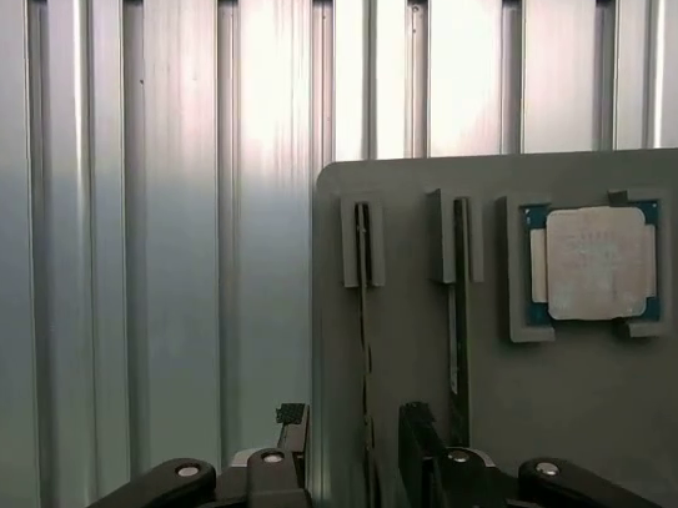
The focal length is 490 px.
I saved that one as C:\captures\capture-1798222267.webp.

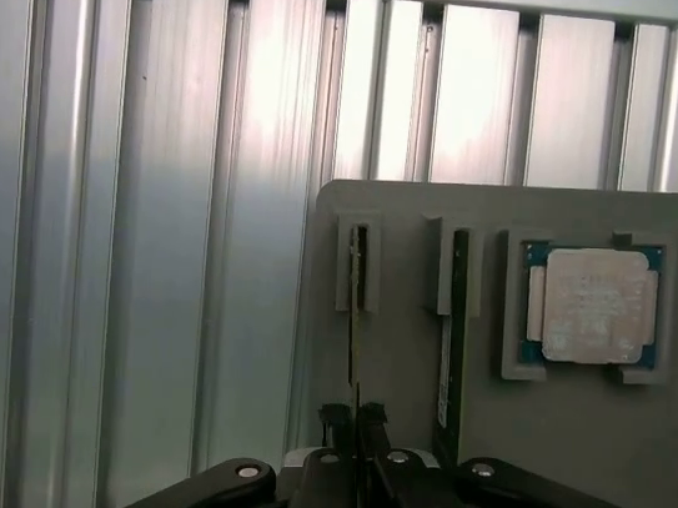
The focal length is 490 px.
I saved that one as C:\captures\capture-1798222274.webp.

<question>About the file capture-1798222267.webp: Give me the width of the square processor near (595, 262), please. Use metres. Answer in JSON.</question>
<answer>{"answer_m": 0.042}</answer>
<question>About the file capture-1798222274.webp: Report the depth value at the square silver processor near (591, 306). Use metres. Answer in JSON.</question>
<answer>{"answer_m": 0.182}</answer>
